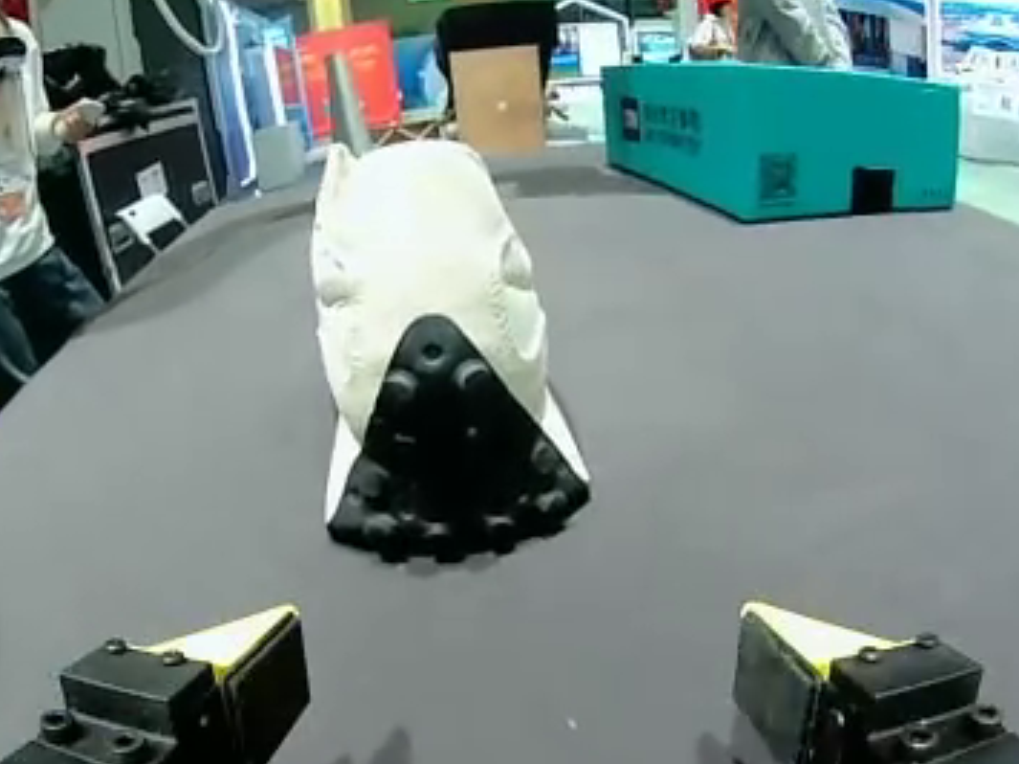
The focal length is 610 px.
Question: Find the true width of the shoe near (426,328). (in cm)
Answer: 6.9 centimeters.

